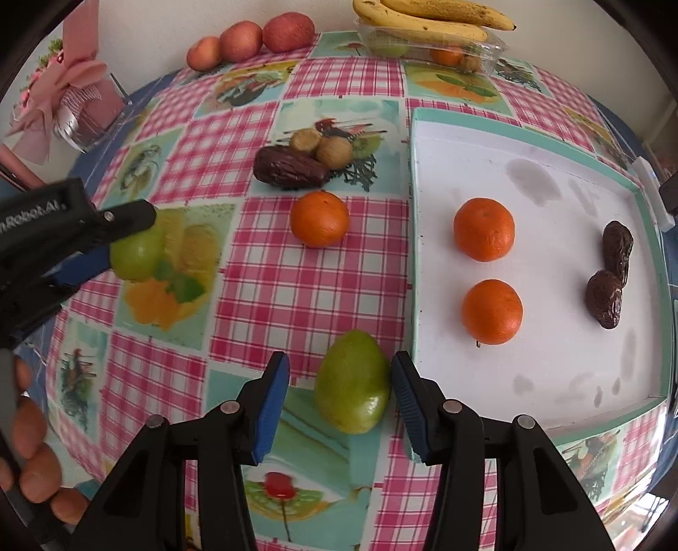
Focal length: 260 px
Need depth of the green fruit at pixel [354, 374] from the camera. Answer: roughly 11.4 centimetres
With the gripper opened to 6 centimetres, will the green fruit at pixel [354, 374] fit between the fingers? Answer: yes
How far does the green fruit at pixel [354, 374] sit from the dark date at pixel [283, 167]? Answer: roughly 13.8 centimetres
